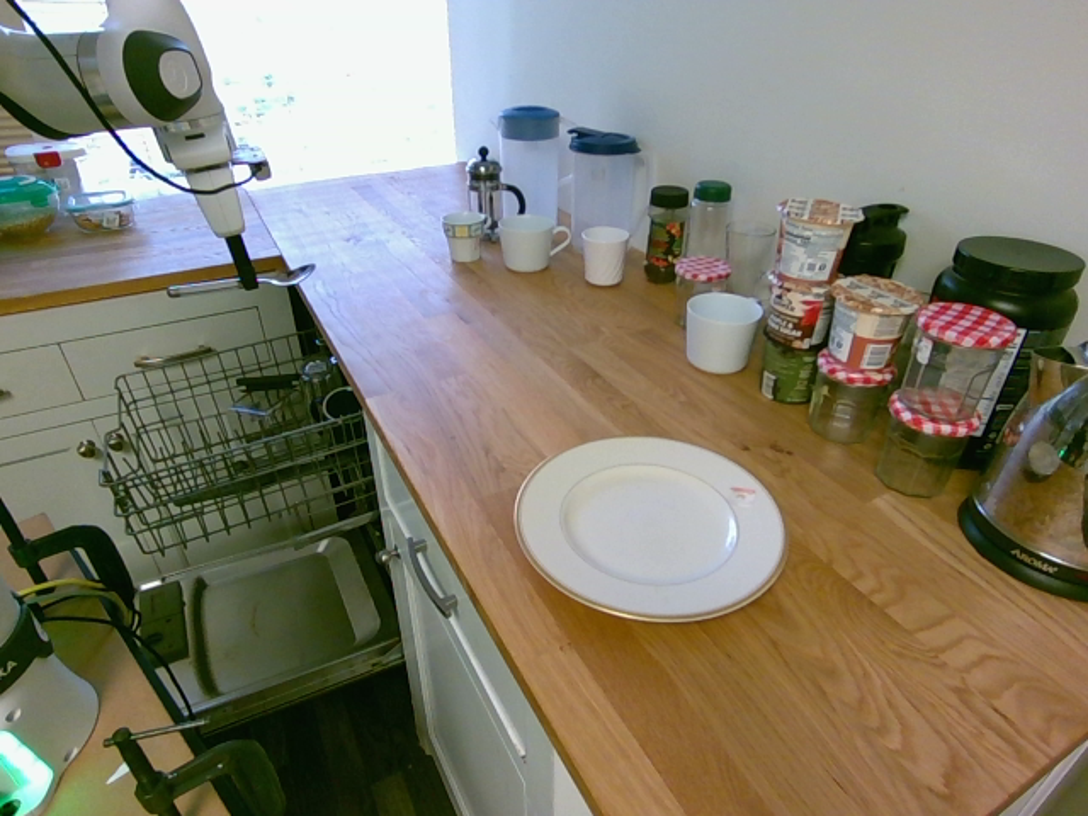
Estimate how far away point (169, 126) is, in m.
0.757
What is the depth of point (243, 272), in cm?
89.2
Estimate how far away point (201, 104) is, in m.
0.760
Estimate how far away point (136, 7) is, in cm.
68.1
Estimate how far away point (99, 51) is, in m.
0.641
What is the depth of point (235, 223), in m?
0.779
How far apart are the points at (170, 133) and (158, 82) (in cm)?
10.7
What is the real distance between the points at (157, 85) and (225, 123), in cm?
12.8
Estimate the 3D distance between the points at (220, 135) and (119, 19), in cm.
13.6
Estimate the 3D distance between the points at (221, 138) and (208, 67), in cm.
8.6
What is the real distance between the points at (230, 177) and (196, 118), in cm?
8.5
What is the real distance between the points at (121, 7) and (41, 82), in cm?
11.4
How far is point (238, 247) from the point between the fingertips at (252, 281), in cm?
5.9
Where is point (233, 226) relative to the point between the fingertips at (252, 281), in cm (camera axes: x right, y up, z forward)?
3.7, 3.9, -13.3
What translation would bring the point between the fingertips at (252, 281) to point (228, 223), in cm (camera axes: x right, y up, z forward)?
3.4, 4.2, -13.8
